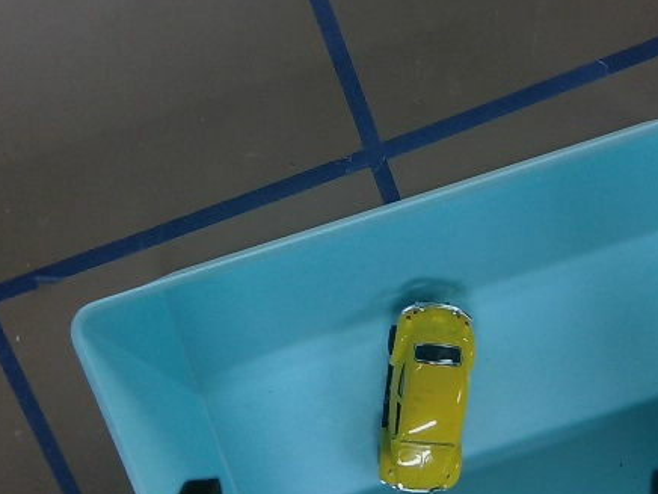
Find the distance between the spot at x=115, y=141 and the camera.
398 mm.
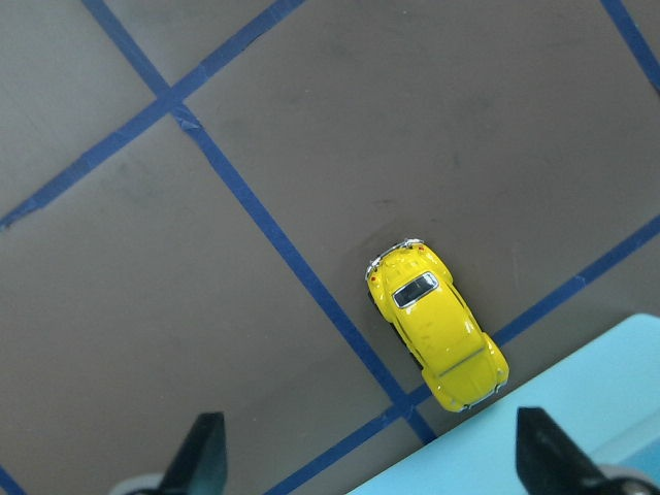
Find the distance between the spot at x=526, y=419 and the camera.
139 mm.
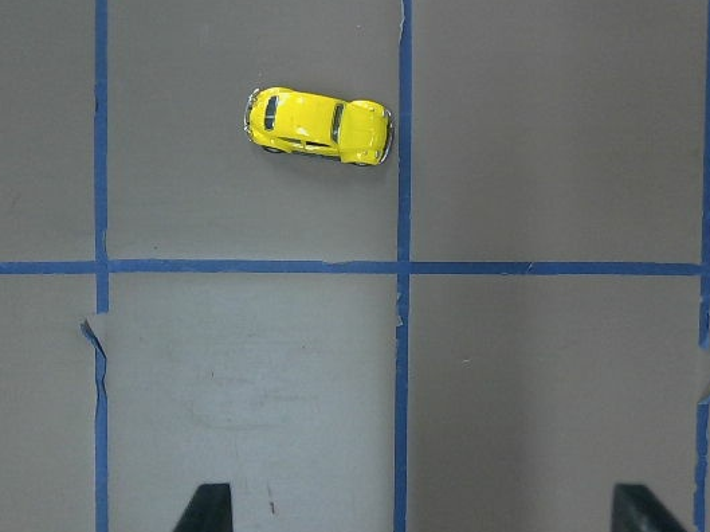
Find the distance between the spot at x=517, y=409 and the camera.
493 mm.
